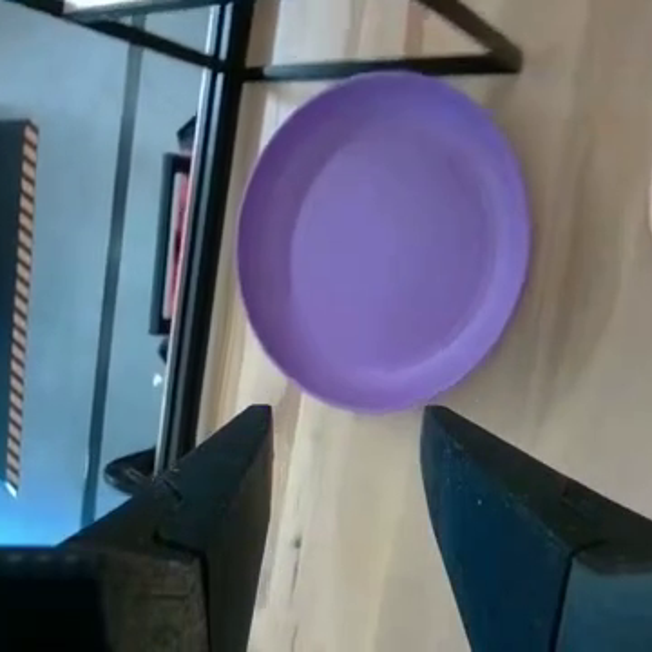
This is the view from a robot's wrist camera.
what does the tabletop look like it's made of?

light-coloured wood

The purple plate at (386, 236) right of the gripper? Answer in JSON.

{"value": true}

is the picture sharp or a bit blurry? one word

blurry

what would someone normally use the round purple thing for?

it's normally used for serving or holding food.

